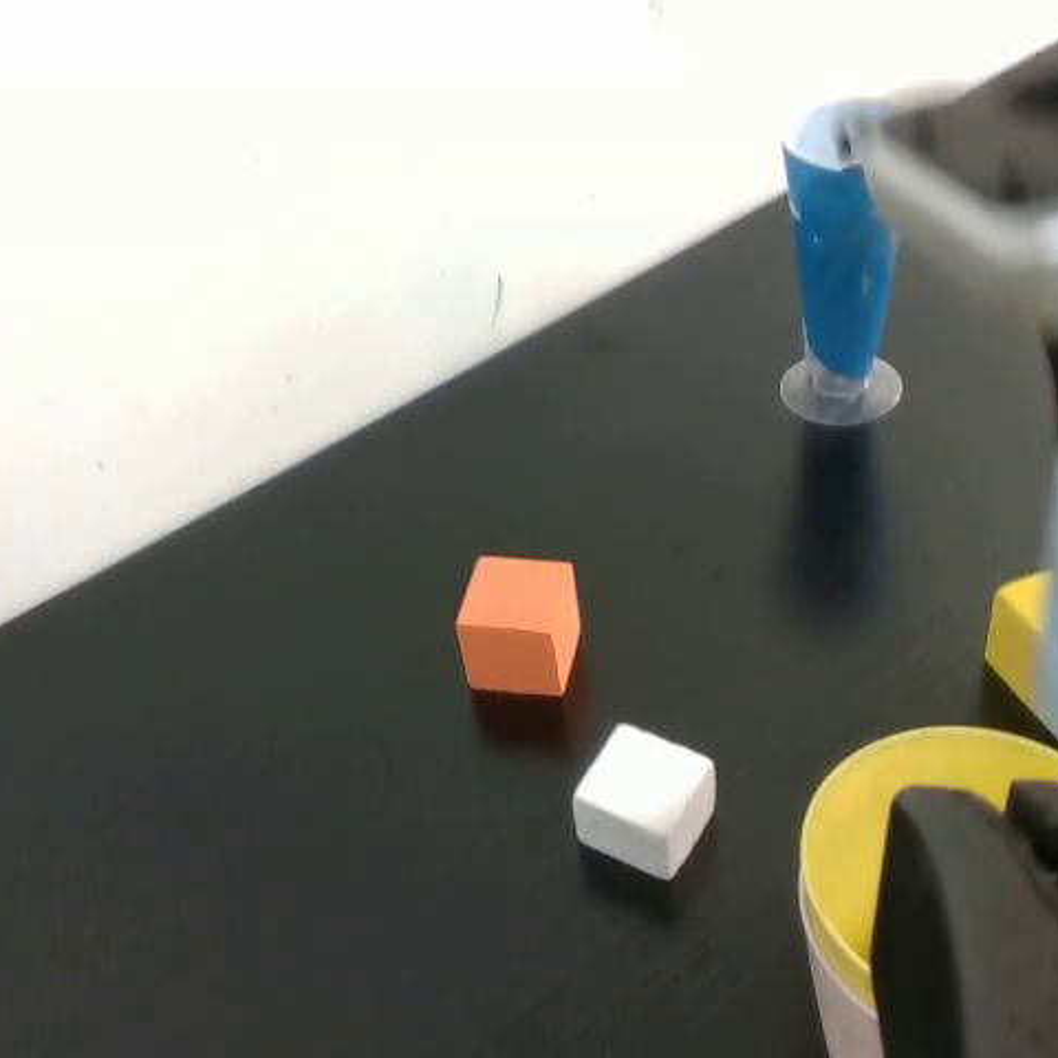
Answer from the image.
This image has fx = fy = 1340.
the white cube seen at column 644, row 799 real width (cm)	4.1
